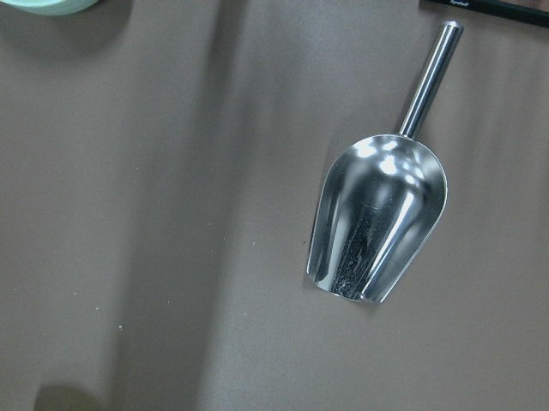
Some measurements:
<question>Distance of the spot at <484, 394> from the lens (inches)? Answer in JSON.</question>
<answer>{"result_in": 14.1}</answer>
<question>please estimate depth for the spot at <366, 142>
(Unit: inches) Answer in JSON.</question>
<answer>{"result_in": 12.4}</answer>
<question>Kindly provide the distance between the spot at <522, 79> and the spot at <345, 40>. (Unit: inches) Answer in JSON.</question>
<answer>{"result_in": 6.5}</answer>
<question>please estimate depth for the spot at <165, 163>
(Unit: inches) Answer in JSON.</question>
<answer>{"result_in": 14.1}</answer>
<question>how far the spot at <147, 83> from the spot at <366, 142>
(Unit: inches) Answer in JSON.</question>
<answer>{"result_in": 8.0}</answer>
